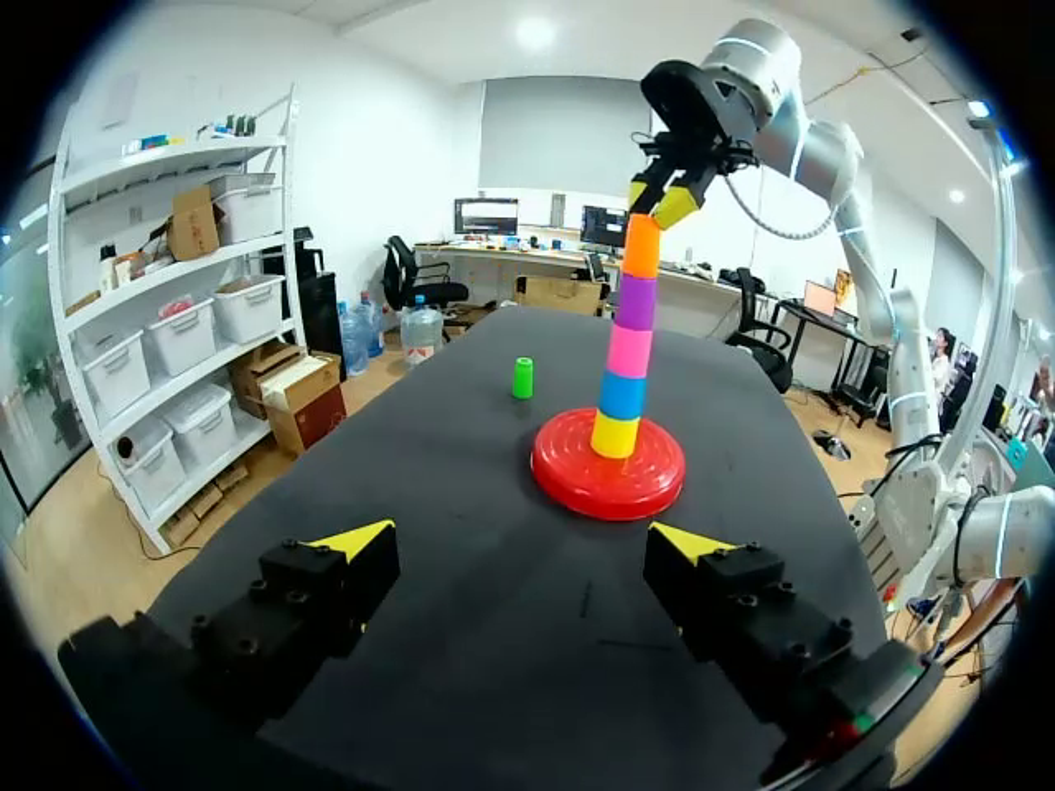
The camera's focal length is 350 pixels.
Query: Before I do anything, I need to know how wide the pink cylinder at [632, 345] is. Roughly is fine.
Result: 4 cm.
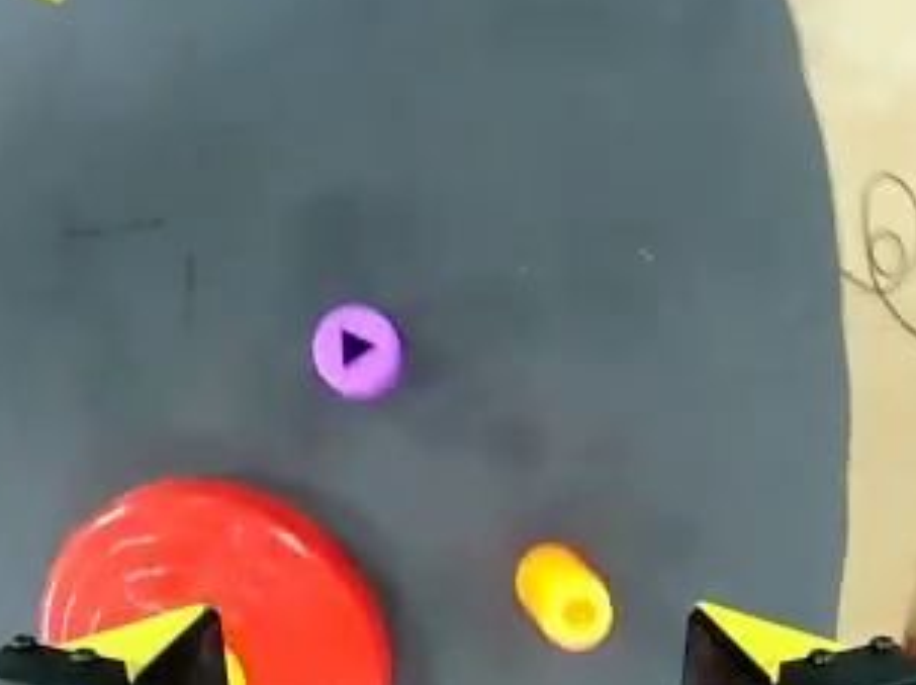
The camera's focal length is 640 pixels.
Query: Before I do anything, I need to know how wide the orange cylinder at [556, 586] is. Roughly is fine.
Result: 3 cm.
